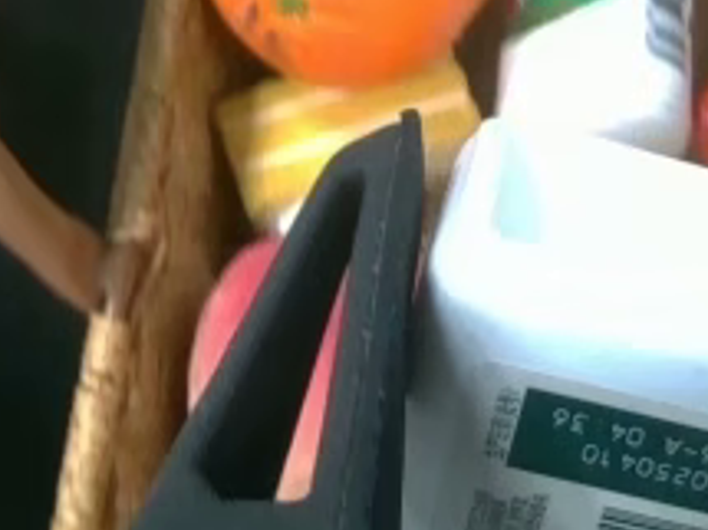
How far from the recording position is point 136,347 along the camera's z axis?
241 mm

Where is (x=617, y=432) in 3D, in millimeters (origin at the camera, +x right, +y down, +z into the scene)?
(27, 17, 109)

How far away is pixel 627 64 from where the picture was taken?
0.846ft

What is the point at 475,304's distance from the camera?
0.347 feet

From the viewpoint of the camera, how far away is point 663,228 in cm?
11.3

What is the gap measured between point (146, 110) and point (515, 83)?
0.09 m

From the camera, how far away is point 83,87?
327 millimetres

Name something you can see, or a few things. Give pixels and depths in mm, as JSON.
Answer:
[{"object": "small white packet", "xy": [594, 403], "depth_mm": 107}]

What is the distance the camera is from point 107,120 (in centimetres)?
32.3

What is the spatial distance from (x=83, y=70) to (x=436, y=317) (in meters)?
0.24

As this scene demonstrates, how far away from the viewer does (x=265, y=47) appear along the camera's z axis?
25.7 centimetres

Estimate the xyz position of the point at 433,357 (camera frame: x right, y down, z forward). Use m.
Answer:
(0.009, 0.009, 0.111)

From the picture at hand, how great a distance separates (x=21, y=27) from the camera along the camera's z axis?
13.14 inches
